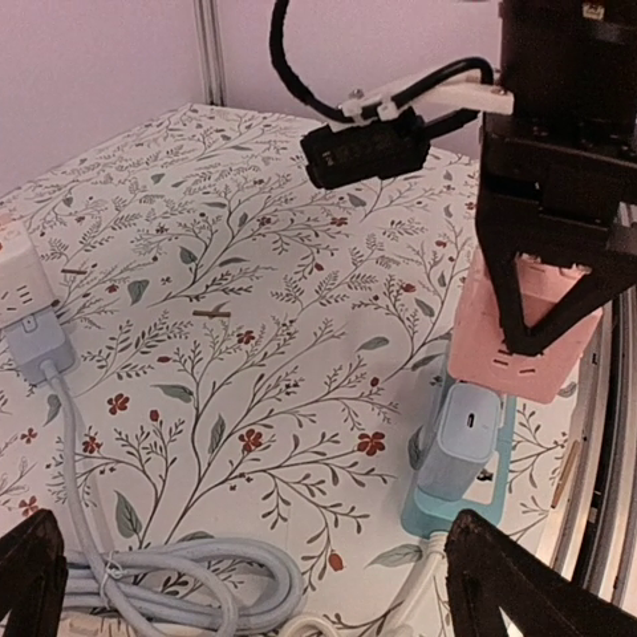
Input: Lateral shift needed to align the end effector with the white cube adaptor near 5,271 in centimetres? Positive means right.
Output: -18.1
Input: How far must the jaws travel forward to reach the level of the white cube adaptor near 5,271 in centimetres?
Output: 21.6
